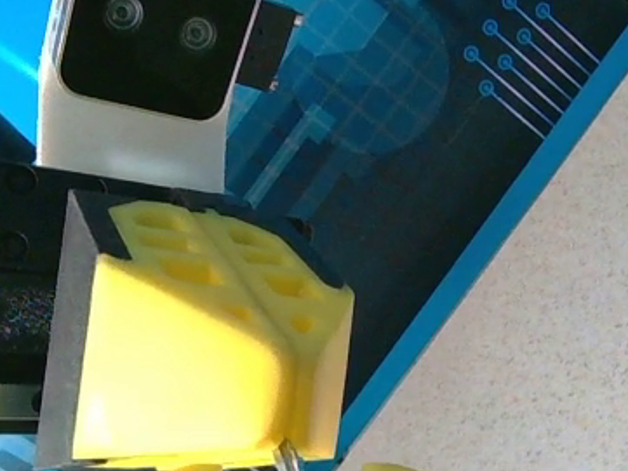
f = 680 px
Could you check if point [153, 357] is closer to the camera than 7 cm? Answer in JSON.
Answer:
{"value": false}
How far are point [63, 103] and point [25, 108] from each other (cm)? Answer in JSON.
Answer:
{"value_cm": 58.4}
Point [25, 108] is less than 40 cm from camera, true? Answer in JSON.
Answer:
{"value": false}
